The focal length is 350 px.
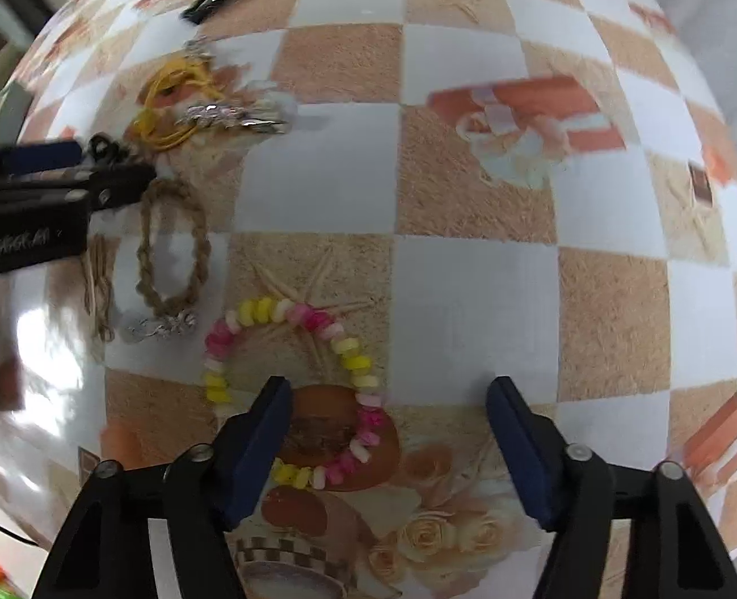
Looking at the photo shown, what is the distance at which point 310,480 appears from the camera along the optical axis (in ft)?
0.38

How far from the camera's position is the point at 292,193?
0.14 metres

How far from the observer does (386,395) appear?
12.3 cm

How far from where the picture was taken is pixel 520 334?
12.3 cm

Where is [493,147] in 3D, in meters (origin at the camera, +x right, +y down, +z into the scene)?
(0.054, -0.066, 0.134)

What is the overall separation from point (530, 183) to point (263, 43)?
160 mm

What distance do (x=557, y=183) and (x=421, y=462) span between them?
0.419ft

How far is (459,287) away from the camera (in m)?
0.13

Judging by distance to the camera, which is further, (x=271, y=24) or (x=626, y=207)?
(x=271, y=24)

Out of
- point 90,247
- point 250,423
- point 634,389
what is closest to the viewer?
point 250,423

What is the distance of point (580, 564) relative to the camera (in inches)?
1.56

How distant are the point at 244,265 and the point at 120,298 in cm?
6.8

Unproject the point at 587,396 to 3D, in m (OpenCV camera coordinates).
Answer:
(0.088, 0.040, 0.117)

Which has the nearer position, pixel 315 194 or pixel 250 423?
pixel 250 423

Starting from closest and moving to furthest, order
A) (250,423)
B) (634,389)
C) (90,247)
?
(250,423)
(634,389)
(90,247)

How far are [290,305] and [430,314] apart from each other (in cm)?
5.1

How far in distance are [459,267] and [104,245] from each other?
16.9cm

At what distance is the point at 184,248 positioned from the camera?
0.442ft

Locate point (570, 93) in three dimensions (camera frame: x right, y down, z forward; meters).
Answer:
(0.105, -0.109, 0.137)

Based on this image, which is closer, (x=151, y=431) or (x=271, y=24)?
(x=151, y=431)

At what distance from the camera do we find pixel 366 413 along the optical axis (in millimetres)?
119

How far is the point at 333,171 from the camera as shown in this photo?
0.14 m

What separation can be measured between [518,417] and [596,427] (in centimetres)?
6.0
